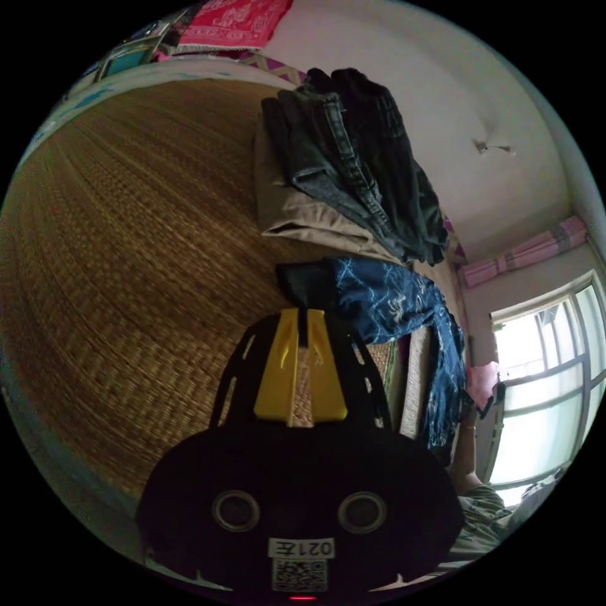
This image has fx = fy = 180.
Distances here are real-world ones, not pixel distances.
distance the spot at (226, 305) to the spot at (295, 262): 141 mm.
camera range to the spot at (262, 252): 261 mm.
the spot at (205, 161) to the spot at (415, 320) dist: 704 mm.
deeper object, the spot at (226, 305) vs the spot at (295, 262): The spot at (295, 262).
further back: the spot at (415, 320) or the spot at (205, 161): The spot at (415, 320).
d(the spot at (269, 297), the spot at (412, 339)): 536 mm.
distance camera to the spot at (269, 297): 254 mm.
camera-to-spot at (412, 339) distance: 557 mm.
